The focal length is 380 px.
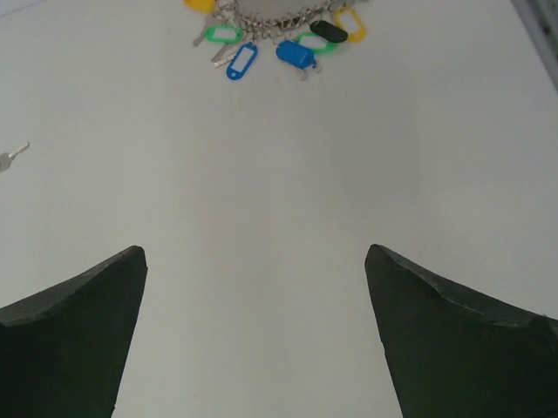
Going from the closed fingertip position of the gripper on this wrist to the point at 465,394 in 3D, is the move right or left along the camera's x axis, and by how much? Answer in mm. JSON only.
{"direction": "right", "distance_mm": 49}

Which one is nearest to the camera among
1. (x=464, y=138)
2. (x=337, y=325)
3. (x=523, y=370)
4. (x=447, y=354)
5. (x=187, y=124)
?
(x=523, y=370)

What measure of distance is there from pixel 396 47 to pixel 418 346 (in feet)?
1.202

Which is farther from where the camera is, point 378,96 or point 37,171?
point 37,171

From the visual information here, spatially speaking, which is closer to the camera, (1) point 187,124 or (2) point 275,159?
(2) point 275,159

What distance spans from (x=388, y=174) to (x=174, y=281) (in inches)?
9.08

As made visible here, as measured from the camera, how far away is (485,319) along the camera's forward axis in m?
0.084

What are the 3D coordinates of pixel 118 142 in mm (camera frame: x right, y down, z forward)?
(-190, -79, 431)

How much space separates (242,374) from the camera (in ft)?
1.078

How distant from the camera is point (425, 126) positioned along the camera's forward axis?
363 mm

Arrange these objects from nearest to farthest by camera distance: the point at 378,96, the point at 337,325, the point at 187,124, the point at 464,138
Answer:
the point at 337,325
the point at 464,138
the point at 378,96
the point at 187,124

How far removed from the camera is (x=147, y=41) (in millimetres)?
467

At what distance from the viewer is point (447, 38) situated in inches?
15.21

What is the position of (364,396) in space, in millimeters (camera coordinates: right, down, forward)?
(68, 153, 306)

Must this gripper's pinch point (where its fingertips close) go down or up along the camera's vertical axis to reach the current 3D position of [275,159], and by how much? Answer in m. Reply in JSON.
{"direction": "up", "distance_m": 0.067}

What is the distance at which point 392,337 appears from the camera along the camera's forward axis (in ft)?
0.401

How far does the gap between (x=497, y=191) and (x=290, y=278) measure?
19.6cm

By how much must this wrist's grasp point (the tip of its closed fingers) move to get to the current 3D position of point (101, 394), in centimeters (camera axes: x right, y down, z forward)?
(-4.1, 3.6, -4.5)

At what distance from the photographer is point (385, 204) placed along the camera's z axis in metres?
0.349

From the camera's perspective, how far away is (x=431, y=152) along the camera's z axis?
0.355 meters

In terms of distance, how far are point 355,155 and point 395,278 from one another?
261 mm

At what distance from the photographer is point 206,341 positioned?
343 mm

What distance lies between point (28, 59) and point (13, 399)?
1.925 feet

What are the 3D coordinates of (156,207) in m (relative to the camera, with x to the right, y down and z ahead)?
(-0.132, -0.001, 0.395)

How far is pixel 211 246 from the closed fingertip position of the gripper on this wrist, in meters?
0.229

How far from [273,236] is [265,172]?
6.7cm

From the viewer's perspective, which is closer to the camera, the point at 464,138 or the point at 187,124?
the point at 464,138
